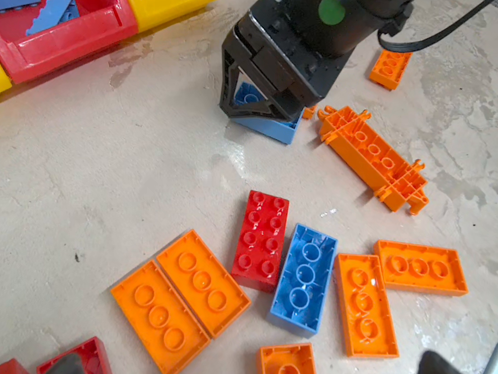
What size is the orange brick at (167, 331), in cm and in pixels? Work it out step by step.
Real size ≈ 6.4 cm
Opposite edges: (129, 276), (189, 361)
Size in the image = sqrt((189 - 129)^2 + (361 - 276)^2) = 104 px
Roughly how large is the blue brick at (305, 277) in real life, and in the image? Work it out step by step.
Real size ≈ 6.9 cm
Opposite edges: (290, 331), (319, 232)
Size in the image = sqrt((319 - 290)^2 + (331 - 232)^2) = 103 px
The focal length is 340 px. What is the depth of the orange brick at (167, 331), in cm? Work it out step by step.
Depth = focal length * real size / size in the image = 340 * 6.4 / 104 = 20.9 cm
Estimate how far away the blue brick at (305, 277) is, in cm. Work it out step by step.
Depth = focal length * real size / size in the image = 340 * 6.9 / 103 = 22.8 cm
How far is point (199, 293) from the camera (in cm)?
22.9
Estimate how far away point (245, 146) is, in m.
0.31
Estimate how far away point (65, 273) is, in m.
0.23
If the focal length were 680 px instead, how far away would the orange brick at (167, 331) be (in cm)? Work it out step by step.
Depth = focal length * real size / size in the image = 680 * 6.4 / 104 = 41.8 cm
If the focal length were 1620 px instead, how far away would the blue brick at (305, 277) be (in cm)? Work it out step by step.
Depth = focal length * real size / size in the image = 1620 * 6.9 / 103 = 108.5 cm
